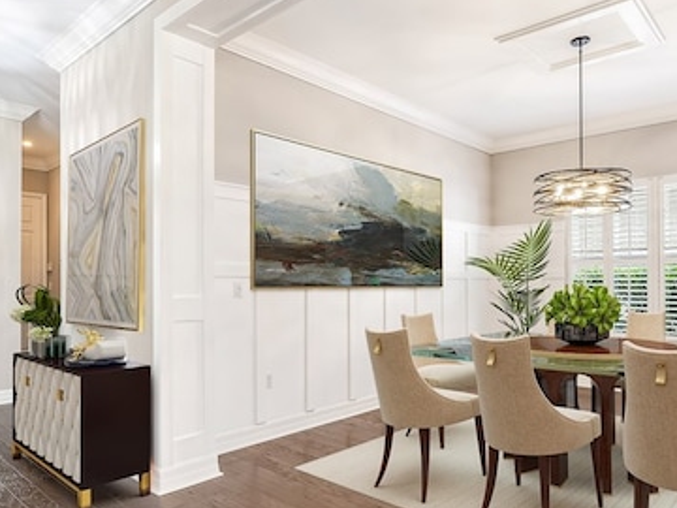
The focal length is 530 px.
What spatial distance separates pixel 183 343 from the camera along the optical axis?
123 inches

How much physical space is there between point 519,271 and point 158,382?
4400 millimetres

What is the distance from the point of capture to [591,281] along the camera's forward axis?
20.0 ft

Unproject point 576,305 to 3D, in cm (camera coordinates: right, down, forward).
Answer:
(150, 34, 342)

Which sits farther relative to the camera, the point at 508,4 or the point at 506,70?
the point at 506,70

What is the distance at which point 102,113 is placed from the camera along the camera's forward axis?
3680 mm

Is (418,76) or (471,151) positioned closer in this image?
(418,76)

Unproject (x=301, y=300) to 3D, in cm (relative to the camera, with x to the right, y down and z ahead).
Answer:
(-31, 39, 439)

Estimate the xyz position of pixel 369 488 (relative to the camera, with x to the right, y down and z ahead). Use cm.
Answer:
(18, 138, 305)

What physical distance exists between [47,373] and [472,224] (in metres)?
4.99

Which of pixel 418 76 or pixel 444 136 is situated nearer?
pixel 418 76

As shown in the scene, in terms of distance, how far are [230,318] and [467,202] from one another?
3.69 metres

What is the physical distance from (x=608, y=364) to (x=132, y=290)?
8.89ft

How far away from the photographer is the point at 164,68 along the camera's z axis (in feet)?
10.4

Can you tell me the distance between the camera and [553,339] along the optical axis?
11.9 ft

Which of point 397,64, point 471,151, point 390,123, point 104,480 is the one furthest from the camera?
point 471,151

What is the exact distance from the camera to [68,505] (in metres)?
2.77

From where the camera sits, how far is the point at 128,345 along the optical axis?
332 cm

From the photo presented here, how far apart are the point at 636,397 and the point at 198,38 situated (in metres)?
3.01

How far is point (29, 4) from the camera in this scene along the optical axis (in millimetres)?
3371

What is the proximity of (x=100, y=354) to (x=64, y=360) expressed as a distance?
29cm

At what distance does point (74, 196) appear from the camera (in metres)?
3.93

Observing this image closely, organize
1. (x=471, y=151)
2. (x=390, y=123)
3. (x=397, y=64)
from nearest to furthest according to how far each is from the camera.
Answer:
(x=397, y=64), (x=390, y=123), (x=471, y=151)
